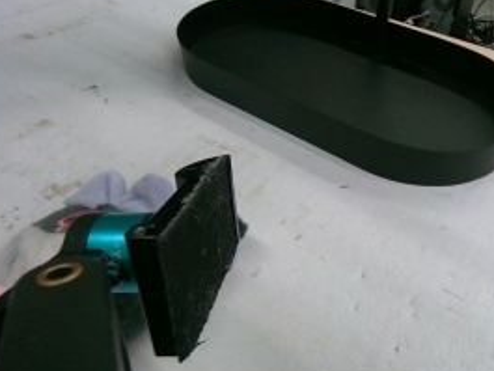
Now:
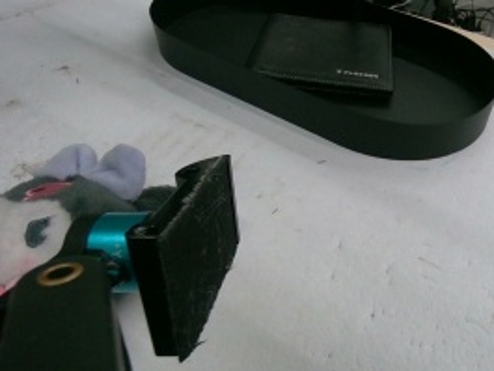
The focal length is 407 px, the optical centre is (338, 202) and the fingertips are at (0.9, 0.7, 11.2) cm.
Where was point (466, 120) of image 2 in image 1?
[493, 145]
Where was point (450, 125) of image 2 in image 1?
[476, 150]
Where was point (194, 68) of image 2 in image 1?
[218, 87]
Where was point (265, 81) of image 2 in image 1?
[287, 101]
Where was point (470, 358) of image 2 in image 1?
out of view
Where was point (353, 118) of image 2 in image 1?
[375, 140]
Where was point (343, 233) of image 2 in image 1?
[367, 262]
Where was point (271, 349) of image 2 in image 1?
out of view
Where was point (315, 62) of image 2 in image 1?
[336, 82]
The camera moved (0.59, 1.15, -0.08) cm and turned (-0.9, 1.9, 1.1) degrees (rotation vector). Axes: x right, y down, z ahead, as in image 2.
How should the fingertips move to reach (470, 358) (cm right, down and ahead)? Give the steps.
Same point in image 1: out of view, so can't triangulate
Depth by eye: about 17.9 cm
Right of the camera = (x - centre x) * depth / focal length = (470 - 338) * 17.9 / 407 = 5.8 cm
Down from the camera = (y - centre y) * depth / focal length = (358 - 202) * 17.9 / 407 = 6.9 cm
Offset = (right, down, depth) - fingertips = (5.8, 6.9, 17.9) - (0.9, 0.7, 11.2) = (4.9, 6.2, 6.7) cm
If I closed now, would that point be between the fingertips? no
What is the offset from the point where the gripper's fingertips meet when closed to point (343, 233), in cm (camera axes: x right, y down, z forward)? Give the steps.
Same point in image 1: (367, 262)
Lens distortion: small
Without the rotation = (367, 262) rotated by (0.9, -1.9, -1.1) degrees = (354, 255)
Parallax in y = 255 - 233 = 22 px
Pixels from centre = 255 - 202 = 53 px
Depth = (focal length * move down - pixels from centre * move ahead) / parallax = (407 * 1.15 - 53 * (-0.08)) / 22 = (468.05 - (-4.24)) / 22 = 472.29 / 22 = 21.5 cm
Right of the camera = (x - centre x) * depth / focal length = (343 - 338) * 21.5 / 407 = 0.3 cm
Down from the camera = (y - centre y) * depth / focal length = (233 - 202) * 21.5 / 407 = 1.6 cm
Offset = (right, down, depth) - fingertips = (0.3, 1.6, 21.5) - (0.9, 0.7, 11.2) = (-0.6, 0.9, 10.3) cm
If I closed now, would that point be between the fingertips? no
